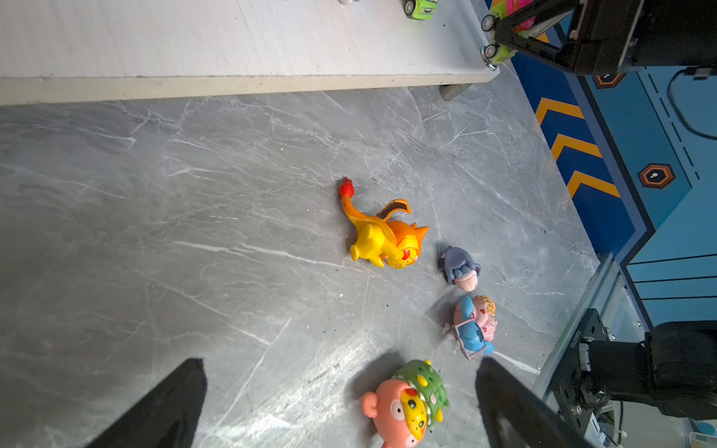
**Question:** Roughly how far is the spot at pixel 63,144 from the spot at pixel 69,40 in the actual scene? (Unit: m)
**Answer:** 0.067 m

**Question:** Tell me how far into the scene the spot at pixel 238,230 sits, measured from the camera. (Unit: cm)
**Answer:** 19.4 cm

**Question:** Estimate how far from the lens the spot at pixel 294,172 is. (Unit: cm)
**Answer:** 23.1 cm

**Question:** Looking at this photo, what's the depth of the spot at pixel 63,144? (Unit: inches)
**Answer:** 5.8 in

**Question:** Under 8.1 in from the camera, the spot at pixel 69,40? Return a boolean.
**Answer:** true

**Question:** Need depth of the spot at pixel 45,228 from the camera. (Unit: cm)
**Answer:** 13.7 cm

